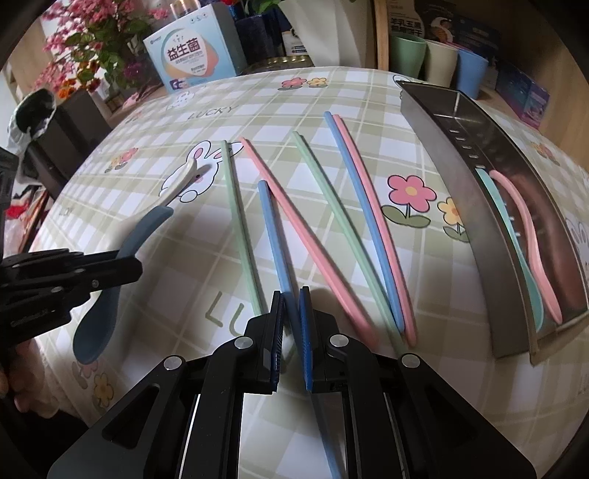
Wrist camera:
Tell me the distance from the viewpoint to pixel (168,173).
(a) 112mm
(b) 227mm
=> (b) 227mm
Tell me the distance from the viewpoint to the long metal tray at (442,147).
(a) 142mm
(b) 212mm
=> (a) 142mm
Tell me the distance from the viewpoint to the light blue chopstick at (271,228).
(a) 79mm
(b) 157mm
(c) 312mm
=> (b) 157mm
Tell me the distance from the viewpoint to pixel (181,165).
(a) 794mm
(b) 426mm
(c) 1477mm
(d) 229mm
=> (d) 229mm
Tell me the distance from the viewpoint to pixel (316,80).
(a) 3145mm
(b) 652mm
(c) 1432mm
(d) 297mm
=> (d) 297mm
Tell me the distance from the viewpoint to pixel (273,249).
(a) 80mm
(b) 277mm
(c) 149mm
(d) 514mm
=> (c) 149mm
